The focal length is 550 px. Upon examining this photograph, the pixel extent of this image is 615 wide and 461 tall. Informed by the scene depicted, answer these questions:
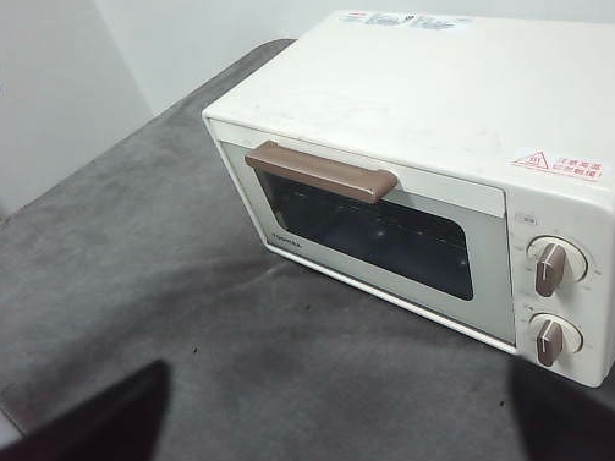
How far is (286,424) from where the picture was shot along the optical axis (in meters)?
0.476

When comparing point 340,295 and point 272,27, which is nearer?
point 340,295

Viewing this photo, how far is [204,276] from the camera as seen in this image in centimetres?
65.2

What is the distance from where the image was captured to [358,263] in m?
0.519

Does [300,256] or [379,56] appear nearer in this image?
[379,56]

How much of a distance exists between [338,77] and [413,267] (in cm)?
17.7

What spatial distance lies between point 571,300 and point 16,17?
1.509 m

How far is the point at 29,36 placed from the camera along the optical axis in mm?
1462

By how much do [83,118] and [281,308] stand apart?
1.283m

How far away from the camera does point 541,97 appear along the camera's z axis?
0.375 metres

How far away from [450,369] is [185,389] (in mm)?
253

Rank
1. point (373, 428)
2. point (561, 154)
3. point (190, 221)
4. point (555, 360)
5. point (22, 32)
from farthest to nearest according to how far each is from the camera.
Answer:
1. point (22, 32)
2. point (190, 221)
3. point (373, 428)
4. point (555, 360)
5. point (561, 154)

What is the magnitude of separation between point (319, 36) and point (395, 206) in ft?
0.755

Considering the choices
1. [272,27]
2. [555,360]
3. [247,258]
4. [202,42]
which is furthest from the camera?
[202,42]

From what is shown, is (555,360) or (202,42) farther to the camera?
(202,42)

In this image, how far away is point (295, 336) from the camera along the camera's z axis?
544 mm

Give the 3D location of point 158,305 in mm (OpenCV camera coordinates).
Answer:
(-170, 85, 639)

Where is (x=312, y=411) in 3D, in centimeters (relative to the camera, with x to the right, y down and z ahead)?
(0.4, 15.8, 47.8)

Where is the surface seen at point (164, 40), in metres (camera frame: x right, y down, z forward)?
(-0.361, -0.481, 1.440)

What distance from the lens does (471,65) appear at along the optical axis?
43.4cm

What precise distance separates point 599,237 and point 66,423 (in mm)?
291

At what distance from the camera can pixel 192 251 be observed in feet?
2.283

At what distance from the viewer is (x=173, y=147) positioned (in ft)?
2.996
